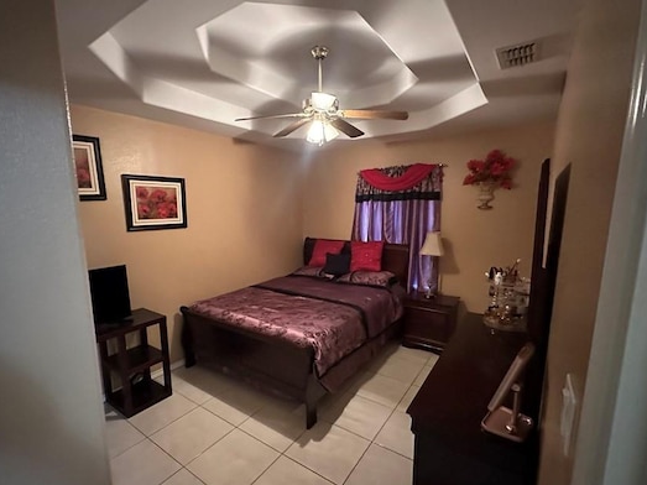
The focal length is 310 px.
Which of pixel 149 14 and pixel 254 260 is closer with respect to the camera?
pixel 149 14

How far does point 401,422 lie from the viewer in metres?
2.22

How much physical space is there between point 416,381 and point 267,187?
2.80 meters

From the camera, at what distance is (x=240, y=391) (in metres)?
2.53

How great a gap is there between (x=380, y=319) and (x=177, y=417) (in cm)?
192

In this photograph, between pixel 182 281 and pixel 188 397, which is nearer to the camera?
pixel 188 397

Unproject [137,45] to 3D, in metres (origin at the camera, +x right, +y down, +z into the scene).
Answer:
(-1.19, -1.25, 1.94)

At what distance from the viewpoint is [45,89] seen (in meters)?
0.59

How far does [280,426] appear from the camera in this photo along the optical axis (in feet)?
6.97

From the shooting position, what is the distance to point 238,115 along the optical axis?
3068 millimetres

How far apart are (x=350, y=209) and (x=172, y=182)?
2.29 meters

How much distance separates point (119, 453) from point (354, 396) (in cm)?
171

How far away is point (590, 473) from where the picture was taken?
41 cm

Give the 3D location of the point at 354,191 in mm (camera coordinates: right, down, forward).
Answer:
(394, -673, 4227)

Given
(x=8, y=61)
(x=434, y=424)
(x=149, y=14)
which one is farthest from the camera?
(x=149, y=14)

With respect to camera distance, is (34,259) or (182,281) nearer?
(34,259)

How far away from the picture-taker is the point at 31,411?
0.56 m

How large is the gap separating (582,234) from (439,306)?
284cm

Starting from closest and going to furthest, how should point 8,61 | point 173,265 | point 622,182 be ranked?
point 622,182
point 8,61
point 173,265

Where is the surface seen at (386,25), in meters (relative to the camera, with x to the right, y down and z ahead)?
(0.33, -1.18, 1.78)

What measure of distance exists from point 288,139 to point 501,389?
3300 mm

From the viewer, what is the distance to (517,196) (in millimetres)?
3315

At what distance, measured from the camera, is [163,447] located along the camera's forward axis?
1891 millimetres
